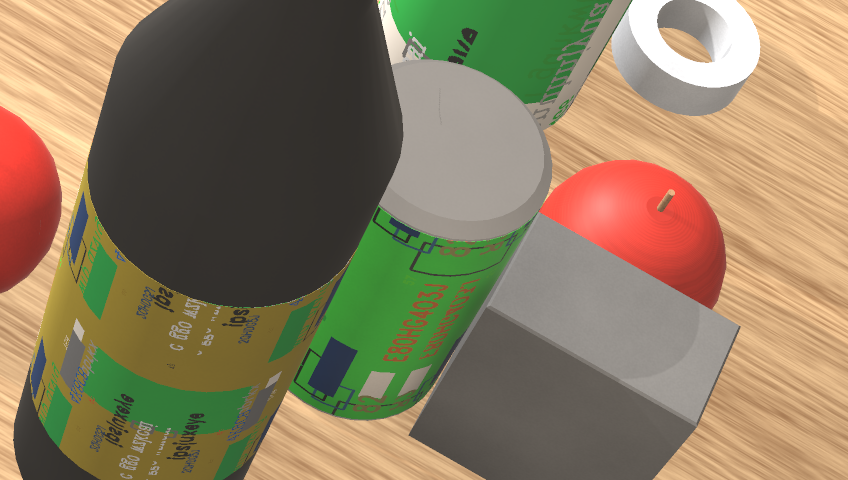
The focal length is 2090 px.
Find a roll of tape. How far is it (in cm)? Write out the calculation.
Pixel: (677, 72)
Edges: (614, 58), (758, 58)
Size in pixels = 758 - 614 = 144 px
Physical size ≈ 5.7 cm
Depth = focal length * physical size / size in pixels = 2090 * 5.7 / 144 = 82.7 cm
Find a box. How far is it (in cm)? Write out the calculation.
Pixel: (575, 368)
Edges: (472, 323), (683, 442)
Size in pixels = sqrt((683 - 472)^2 + (442 - 323)^2) = 242 px
Physical size ≈ 7.5 cm
Depth = focal length * physical size / size in pixels = 2090 * 7.5 / 242 = 64.8 cm
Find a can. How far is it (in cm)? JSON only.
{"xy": [428, 242], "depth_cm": 61.3}
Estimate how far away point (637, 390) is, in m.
0.639
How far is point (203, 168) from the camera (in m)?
0.501
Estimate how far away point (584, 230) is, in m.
0.708
